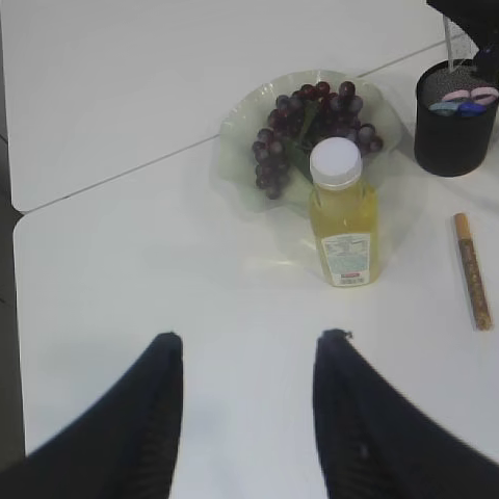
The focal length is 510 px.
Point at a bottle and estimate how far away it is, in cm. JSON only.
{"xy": [343, 212], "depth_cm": 43.9}
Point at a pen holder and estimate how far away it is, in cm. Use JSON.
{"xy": [457, 120], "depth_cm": 51.0}
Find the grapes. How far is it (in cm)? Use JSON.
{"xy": [305, 130], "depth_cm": 60.3}
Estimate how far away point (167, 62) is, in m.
0.81
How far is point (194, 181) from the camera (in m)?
0.69
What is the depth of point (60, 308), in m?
0.65
